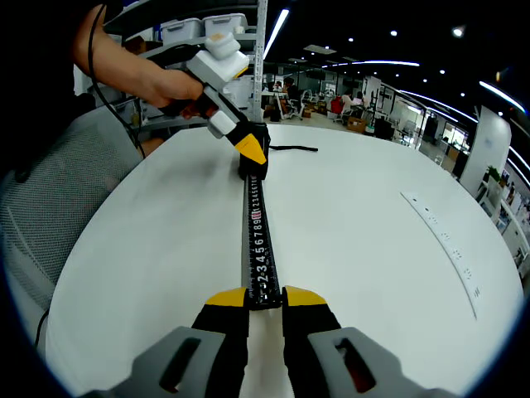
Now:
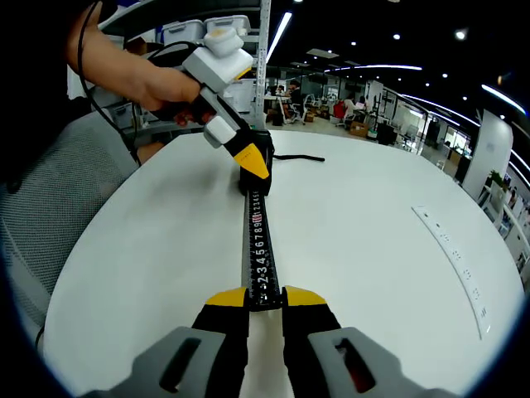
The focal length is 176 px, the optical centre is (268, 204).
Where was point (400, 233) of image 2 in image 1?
[387, 213]
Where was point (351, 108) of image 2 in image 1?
[348, 103]
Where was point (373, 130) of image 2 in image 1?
[371, 125]
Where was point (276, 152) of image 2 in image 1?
[272, 143]
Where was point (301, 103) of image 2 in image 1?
[298, 98]
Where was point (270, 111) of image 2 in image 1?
[267, 107]
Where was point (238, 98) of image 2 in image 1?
[236, 94]
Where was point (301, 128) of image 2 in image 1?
[298, 123]
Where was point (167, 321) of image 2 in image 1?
[174, 286]
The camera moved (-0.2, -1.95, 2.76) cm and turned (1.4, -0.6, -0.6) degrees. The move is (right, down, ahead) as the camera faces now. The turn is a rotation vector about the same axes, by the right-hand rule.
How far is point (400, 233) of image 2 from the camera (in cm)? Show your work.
Same point in image 1: (387, 213)
Lens distortion: too large to triangulate
Estimated depth: about 19.7 cm
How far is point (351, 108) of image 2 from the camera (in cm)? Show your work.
Same point in image 1: (348, 103)
Lens distortion: too large to triangulate
Estimated depth: about 396.6 cm
